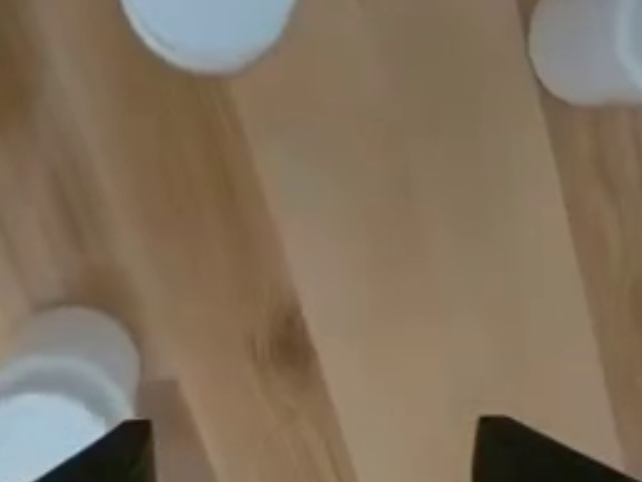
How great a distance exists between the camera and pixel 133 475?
0.276ft

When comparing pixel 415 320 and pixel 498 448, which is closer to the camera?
pixel 498 448

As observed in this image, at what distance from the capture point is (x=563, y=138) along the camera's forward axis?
0.256 metres

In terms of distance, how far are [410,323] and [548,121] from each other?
7.4 cm

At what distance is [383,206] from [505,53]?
0.057 metres

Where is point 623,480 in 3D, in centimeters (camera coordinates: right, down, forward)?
(3.1, 2.5, 8.5)

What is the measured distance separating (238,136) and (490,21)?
0.080m

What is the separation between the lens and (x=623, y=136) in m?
0.259

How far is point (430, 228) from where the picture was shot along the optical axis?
0.253 metres

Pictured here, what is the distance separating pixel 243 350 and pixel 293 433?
1.27 inches

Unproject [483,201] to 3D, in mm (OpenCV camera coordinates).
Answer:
(49, -12, 255)

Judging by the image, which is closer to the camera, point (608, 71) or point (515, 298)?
point (608, 71)

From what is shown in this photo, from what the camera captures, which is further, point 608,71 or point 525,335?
point 525,335

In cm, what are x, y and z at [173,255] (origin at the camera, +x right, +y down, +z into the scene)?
(-4.4, 0.5, 24.0)

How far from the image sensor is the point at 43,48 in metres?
0.225

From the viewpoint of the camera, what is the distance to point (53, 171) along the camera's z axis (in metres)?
0.230

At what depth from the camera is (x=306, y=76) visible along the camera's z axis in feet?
0.784

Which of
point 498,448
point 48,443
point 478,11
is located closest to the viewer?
point 498,448

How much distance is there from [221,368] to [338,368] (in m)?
0.037

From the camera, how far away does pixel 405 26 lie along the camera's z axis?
24.2 centimetres

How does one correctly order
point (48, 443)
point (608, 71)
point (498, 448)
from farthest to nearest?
point (608, 71) → point (48, 443) → point (498, 448)

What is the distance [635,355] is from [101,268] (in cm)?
17.5

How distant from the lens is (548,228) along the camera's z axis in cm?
26.0
